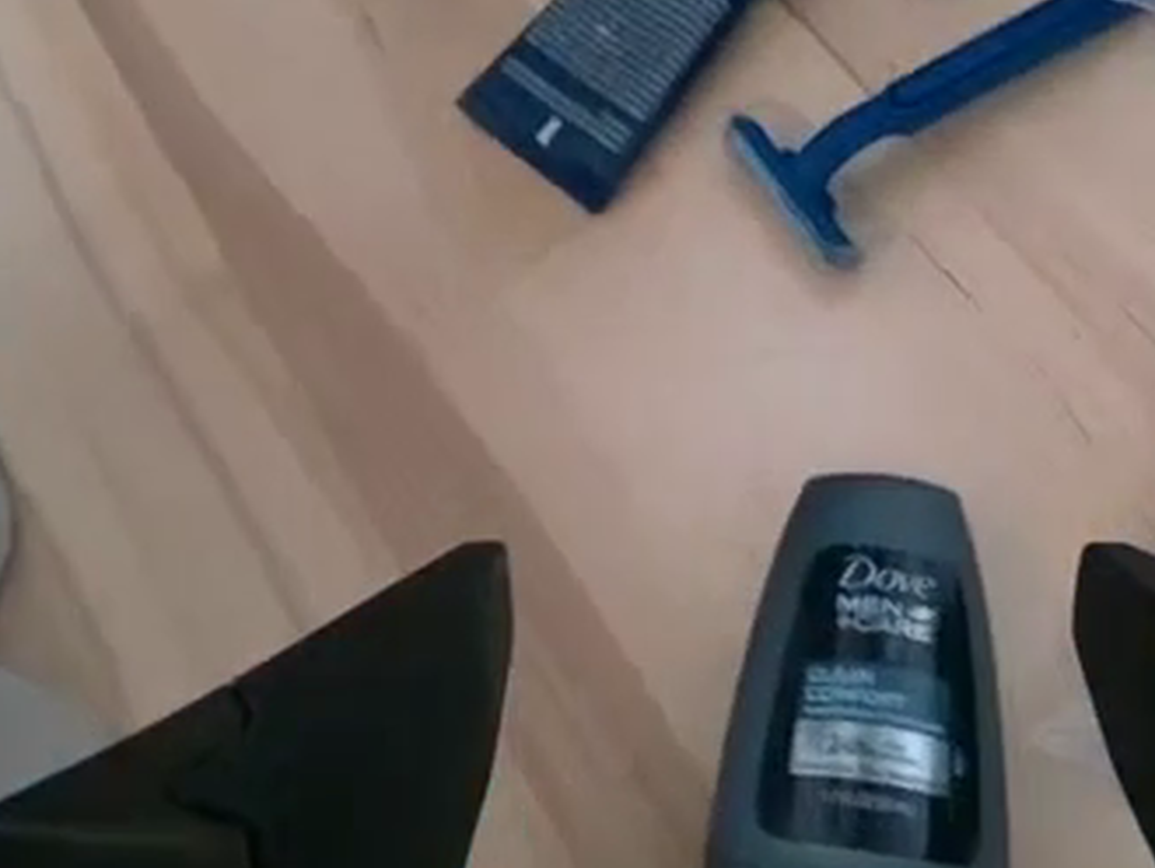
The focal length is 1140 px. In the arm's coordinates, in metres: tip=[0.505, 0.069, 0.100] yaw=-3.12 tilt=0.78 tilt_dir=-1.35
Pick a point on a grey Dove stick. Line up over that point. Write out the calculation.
Grey Dove stick: pixel (848, 719)
Spot straight below the gripper: (856, 711)
Gap right in the image: about -0.001 m
Gap up in the image: about -0.001 m
Image right, in the arm's axes = (cos(yaw), sin(yaw)) = (cos(-3.12), sin(-3.12)) = (-1.000, -0.022)
Image up, in the arm's axes = (-sin(yaw), cos(yaw)) = (0.022, -1.000)
Move = gap right * image right + gap up * image up = -0.001 * (-1.000, -0.022) + (-0.001) * (0.022, -1.000) = (0.001, 0.001) m
New position = tip + move = (0.505, 0.069) + (0.001, 0.001) = (0.506, 0.070) m
Distance to move = sqrt(0.001^2 + 0.001^2) = 0.001 m
Lined up to begin with (within 0.02 m)? 0.001 < 0.02, so yes
